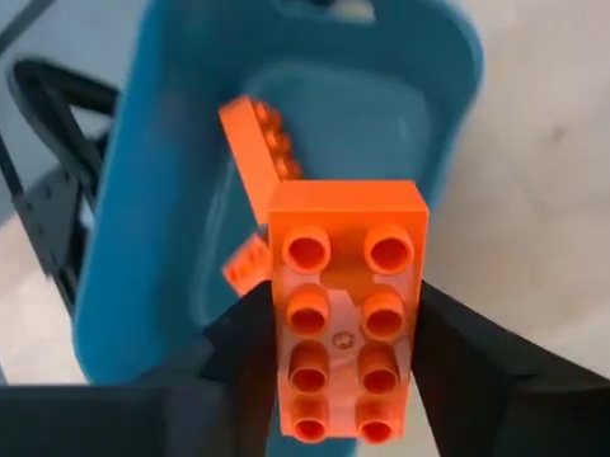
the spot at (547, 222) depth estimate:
8 inches
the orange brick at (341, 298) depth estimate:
3 inches
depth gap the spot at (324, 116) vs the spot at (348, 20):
2 inches
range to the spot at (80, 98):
12 inches
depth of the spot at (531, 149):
8 inches
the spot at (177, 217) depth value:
9 inches
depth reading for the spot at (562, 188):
8 inches
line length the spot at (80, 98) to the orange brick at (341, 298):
11 inches
